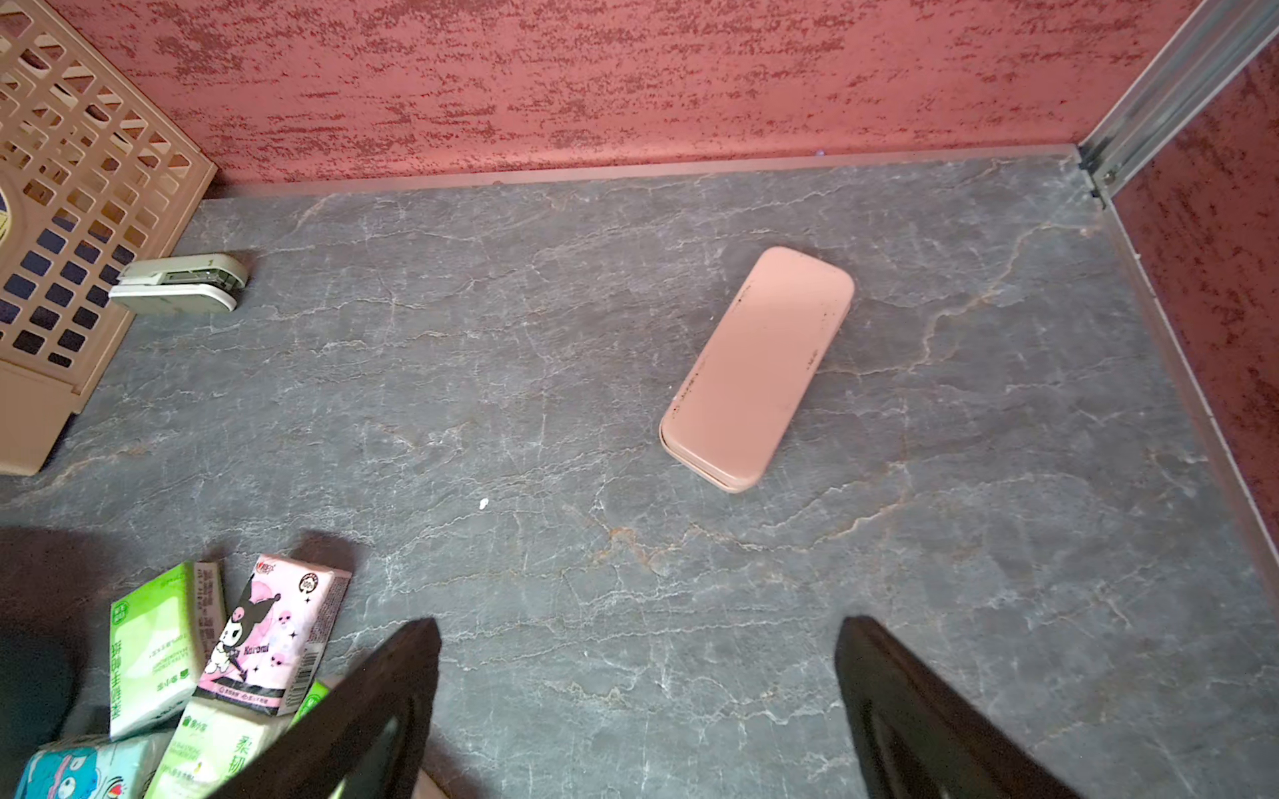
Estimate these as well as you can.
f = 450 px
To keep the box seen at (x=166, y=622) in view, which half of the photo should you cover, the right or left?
Right.

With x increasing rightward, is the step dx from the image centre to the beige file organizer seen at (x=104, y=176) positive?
No.

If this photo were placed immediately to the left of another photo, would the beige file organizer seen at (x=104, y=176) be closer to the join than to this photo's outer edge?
No.

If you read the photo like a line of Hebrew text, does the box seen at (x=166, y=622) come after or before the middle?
After.

